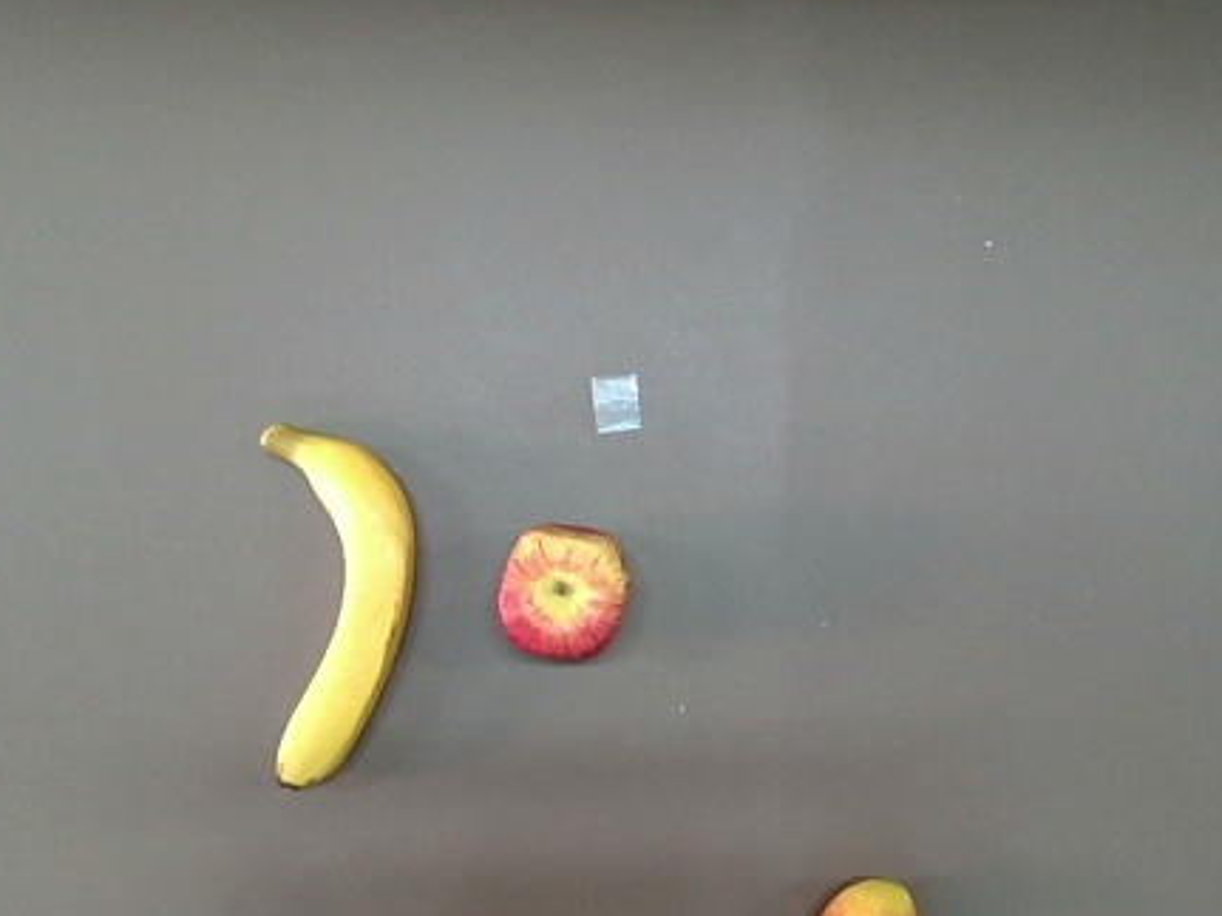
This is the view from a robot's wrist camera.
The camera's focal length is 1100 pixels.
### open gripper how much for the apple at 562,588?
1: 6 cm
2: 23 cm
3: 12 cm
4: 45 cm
1

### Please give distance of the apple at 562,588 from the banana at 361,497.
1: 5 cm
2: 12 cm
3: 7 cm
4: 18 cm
2

